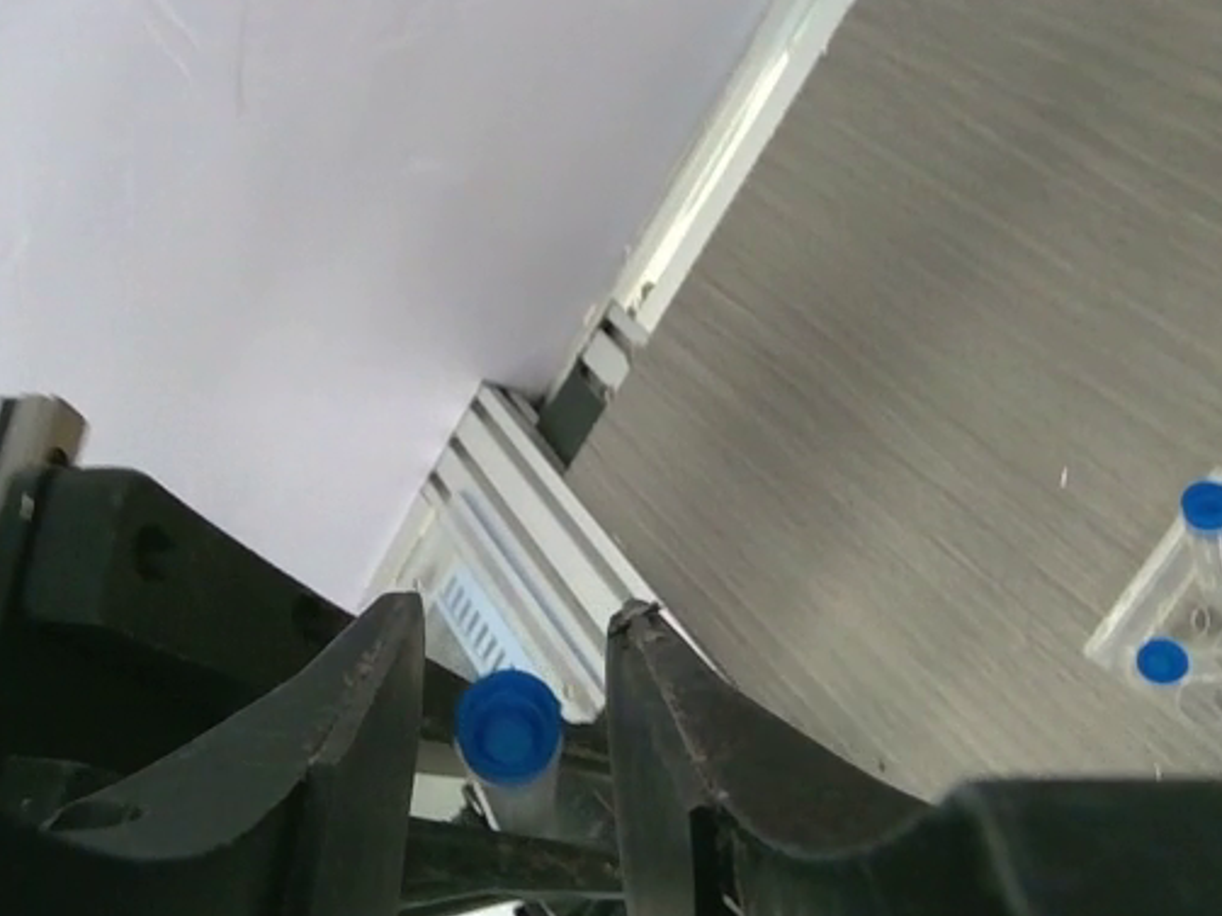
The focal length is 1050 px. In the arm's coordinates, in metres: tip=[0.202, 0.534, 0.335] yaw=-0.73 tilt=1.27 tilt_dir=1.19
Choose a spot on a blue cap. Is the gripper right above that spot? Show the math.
Blue cap: pixel (508, 722)
Spot straight below the gripper: (1200, 681)
Gap right in the image ≈ 0.019 m (measured parallel to the ground, though from here the point appears left of the landing spot)
Gap up in the image ≈ -0.017 m
Image right, in the arm's axes = (cos(yaw), sin(yaw)) = (cos(-0.73), sin(-0.73)) = (0.745, -0.667)
Image up, in the arm's axes = (-sin(yaw), cos(yaw)) = (0.667, 0.745)
Move = gap right × image right + gap up × image up = 0.019 × (0.745, -0.667) + (-0.017) × (0.667, 0.745) = (0.003, -0.025) m
Target = tip + move = (0.202, 0.534) + (0.003, -0.025) = (0.205, 0.509) m
Distance to move = √(0.003² + (-0.025)²) = 0.025 m
Lined up (within 0.02 m)? 0.025 ≥ 0.02, so no
